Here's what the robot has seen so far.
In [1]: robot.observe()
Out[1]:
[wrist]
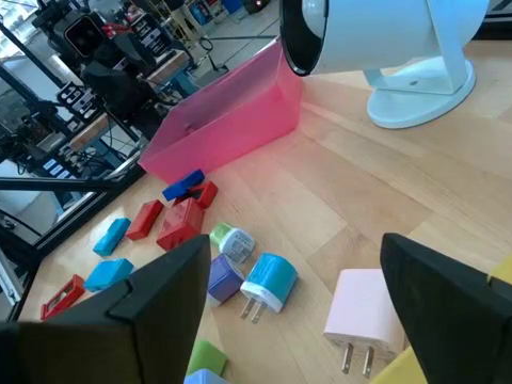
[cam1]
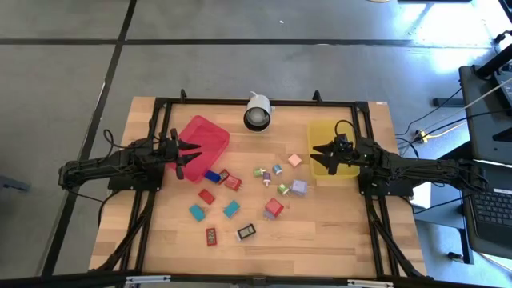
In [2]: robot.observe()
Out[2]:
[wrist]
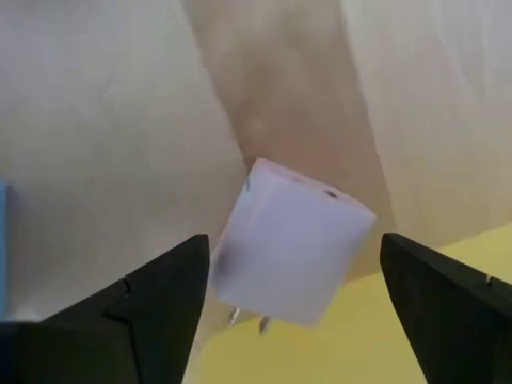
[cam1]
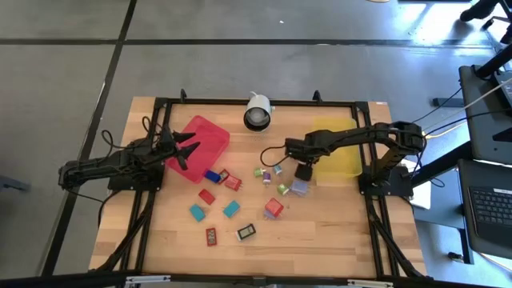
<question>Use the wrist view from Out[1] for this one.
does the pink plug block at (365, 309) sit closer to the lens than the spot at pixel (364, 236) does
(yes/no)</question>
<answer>yes</answer>
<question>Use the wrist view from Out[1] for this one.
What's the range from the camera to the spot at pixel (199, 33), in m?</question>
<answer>It's 4.375 meters away.</answer>
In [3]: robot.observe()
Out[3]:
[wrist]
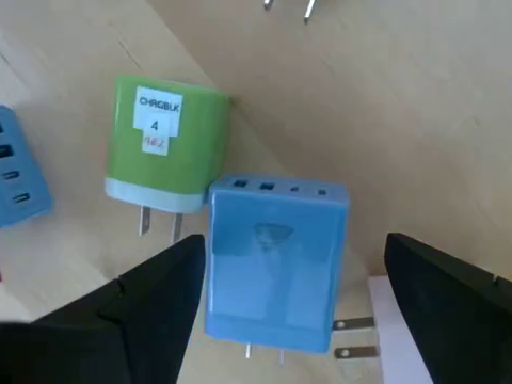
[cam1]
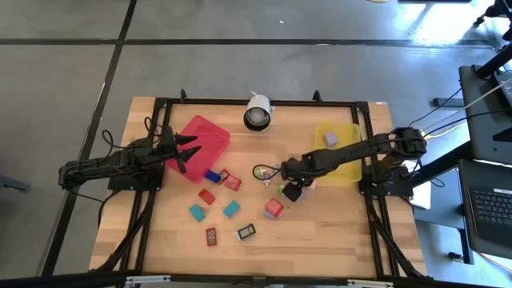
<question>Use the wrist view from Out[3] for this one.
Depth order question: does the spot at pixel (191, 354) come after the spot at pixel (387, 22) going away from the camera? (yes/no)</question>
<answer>yes</answer>
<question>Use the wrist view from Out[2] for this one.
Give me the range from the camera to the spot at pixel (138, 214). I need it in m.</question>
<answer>The depth is 0.123 meters.</answer>
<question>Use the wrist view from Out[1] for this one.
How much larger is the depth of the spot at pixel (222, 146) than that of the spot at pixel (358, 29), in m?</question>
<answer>0.235 meters behind.</answer>
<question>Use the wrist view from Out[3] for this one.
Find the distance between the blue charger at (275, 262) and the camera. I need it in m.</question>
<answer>Around 0.106 meters.</answer>
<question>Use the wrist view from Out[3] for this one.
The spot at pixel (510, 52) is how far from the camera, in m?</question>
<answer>The depth is 0.107 meters.</answer>
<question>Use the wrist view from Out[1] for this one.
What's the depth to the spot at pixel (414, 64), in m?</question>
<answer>0.368 meters.</answer>
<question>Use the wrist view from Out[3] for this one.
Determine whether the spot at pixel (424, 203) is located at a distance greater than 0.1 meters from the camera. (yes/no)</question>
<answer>yes</answer>
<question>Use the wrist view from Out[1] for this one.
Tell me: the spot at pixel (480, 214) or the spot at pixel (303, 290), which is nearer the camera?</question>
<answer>Pretty sure it's the spot at pixel (480, 214).</answer>
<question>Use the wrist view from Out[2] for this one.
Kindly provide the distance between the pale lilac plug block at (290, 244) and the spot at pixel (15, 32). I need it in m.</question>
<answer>The distance is about 0.101 meters.</answer>
